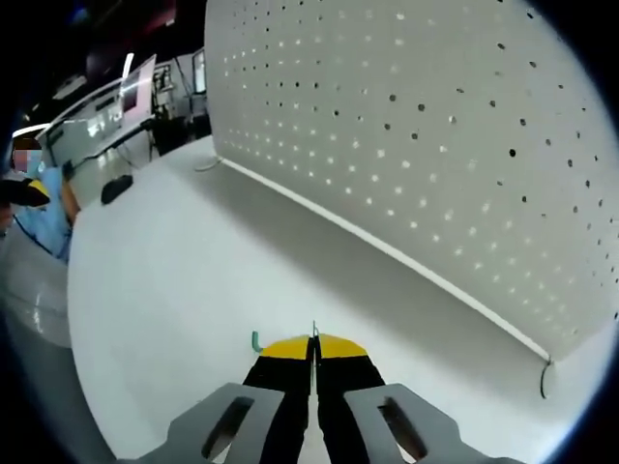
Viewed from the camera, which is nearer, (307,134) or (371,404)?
(371,404)

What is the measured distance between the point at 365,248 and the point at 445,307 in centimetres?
11.0

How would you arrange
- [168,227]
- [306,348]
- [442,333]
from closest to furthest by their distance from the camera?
1. [306,348]
2. [442,333]
3. [168,227]

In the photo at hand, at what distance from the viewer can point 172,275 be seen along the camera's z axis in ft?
0.589

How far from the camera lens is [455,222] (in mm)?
146

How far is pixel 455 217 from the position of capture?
144 mm

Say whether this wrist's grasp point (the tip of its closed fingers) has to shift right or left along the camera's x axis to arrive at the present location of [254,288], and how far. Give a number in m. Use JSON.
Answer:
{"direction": "left", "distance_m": 0.065}

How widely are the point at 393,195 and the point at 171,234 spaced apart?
0.265 m

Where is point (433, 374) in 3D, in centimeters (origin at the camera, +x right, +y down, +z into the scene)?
(10.2, 11.4, 12.3)

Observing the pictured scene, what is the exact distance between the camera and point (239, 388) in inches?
2.08

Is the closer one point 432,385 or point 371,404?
point 371,404

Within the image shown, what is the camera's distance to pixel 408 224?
182mm

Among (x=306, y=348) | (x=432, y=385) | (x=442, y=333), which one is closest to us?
(x=306, y=348)

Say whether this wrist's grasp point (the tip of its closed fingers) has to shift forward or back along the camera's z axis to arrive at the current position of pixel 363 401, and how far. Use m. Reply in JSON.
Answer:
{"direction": "back", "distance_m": 0.080}

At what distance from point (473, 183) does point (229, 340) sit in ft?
0.754

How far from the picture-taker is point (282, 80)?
0.175 metres

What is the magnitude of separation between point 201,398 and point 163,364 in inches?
1.81

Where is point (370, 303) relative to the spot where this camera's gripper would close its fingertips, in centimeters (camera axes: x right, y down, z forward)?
(4.1, 0.2, 4.7)

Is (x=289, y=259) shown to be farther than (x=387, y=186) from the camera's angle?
Yes

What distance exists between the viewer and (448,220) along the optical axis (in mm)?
150

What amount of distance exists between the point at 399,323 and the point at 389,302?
23 mm

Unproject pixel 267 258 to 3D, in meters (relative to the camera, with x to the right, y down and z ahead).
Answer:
(-0.047, 0.019, 0.205)

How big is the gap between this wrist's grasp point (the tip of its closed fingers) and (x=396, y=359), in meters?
0.070

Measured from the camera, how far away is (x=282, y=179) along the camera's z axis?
0.274 m

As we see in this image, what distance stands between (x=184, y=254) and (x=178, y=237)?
36 millimetres

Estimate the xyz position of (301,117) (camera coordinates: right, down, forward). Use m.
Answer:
(-0.013, -0.132, 0.193)

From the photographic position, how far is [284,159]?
0.249 meters
